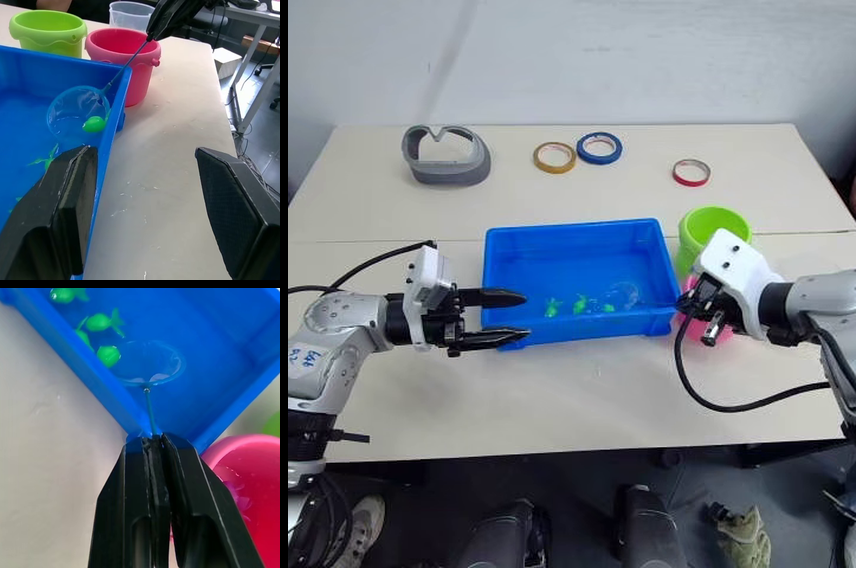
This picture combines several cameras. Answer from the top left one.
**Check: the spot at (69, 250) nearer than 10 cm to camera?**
yes

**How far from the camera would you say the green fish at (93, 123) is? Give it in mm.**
Estimated at 246 mm.

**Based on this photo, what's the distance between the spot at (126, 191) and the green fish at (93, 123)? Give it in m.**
Straight line: 0.081 m.

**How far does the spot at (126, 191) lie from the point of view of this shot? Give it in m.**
Maybe 0.220 m.

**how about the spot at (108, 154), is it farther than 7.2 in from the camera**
no

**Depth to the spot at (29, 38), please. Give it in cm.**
About 30.5 cm from the camera.

